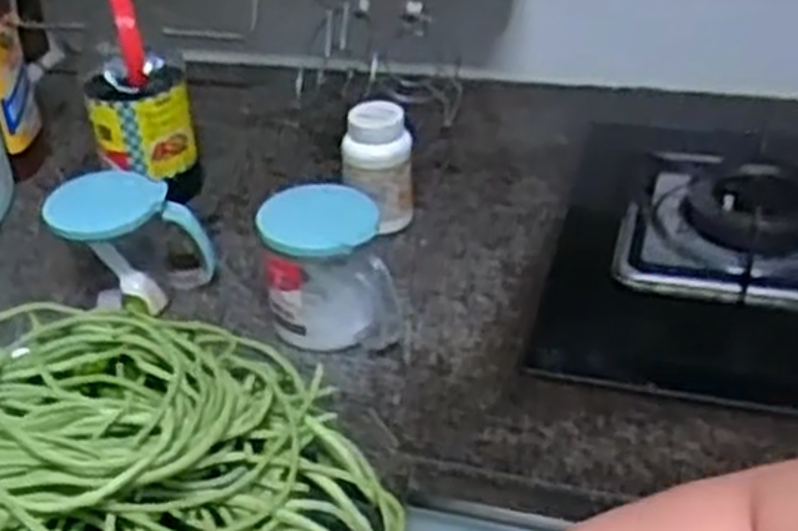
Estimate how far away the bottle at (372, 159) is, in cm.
94.9
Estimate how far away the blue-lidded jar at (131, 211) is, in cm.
91.6
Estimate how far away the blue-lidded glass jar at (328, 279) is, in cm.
85.1
